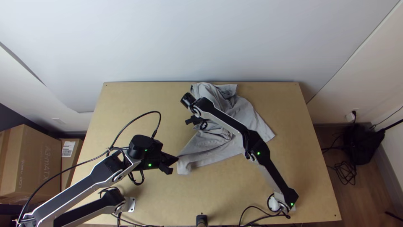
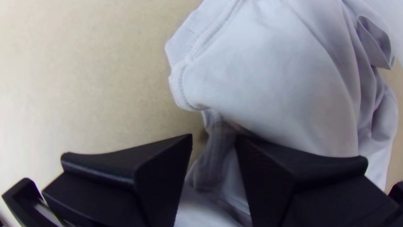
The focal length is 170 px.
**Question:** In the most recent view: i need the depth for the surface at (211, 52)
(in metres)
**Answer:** 0.108

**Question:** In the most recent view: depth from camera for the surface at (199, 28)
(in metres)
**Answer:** 0.110

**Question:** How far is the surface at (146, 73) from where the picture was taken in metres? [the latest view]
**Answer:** 0.120

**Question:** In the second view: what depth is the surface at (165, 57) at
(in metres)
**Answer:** 0.122

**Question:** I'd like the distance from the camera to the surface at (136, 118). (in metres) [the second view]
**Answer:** 0.119

